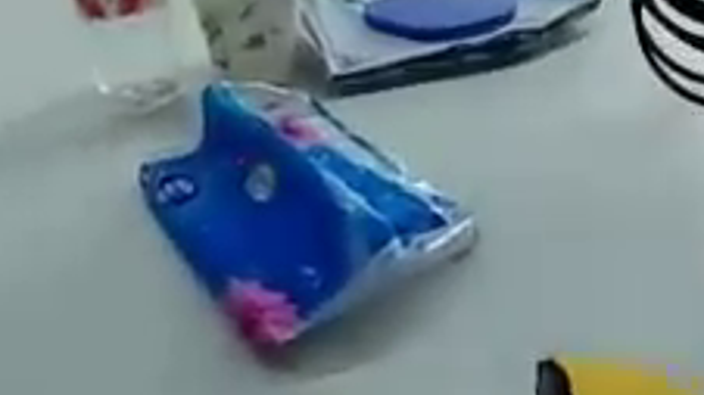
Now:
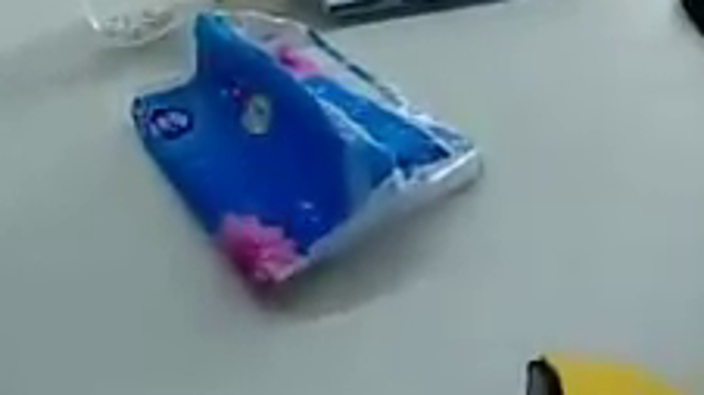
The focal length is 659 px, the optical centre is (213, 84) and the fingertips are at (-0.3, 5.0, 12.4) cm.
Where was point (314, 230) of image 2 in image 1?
[316, 295]
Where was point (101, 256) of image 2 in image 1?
[108, 316]
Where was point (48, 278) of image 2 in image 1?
[56, 335]
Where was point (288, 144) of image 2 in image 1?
[290, 212]
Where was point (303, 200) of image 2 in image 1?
[305, 266]
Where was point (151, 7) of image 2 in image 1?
[159, 75]
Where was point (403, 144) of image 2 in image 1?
[401, 213]
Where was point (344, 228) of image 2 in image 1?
[344, 293]
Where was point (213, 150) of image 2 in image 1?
[217, 216]
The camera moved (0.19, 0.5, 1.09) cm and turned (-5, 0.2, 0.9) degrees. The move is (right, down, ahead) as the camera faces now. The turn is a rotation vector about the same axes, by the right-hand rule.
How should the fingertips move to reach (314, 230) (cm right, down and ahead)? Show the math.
Match in image 1: (316, 295)
Lens distortion: small
With the camera's turn undone = (316, 295) rotated by (5, -0.2, -0.9) degrees = (314, 232)
Shift in y = 232 - 230 = 2 px, too small to triangulate
Estimated depth ~ 23.1 cm
Right of the camera ~ 3.6 cm
Down from the camera ~ 5.3 cm
Offset = (right, down, depth) - fingertips = (3.6, 5.3, 23.1) - (-0.3, 5.0, 12.4) = (3.9, 0.3, 10.7) cm
If I closed now, would that point be between the fingertips? no
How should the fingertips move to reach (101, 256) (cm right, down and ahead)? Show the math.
Match in image 1: (108, 316)
Lens distortion: too large to triangulate
Estimated depth ~ 25.5 cm
Right of the camera ~ -4.5 cm
Down from the camera ~ 6.9 cm
Offset = (right, down, depth) - fingertips = (-4.5, 6.9, 25.5) - (-0.3, 5.0, 12.4) = (-4.2, 1.9, 13.1) cm
If I closed now, would that point be between the fingertips? no
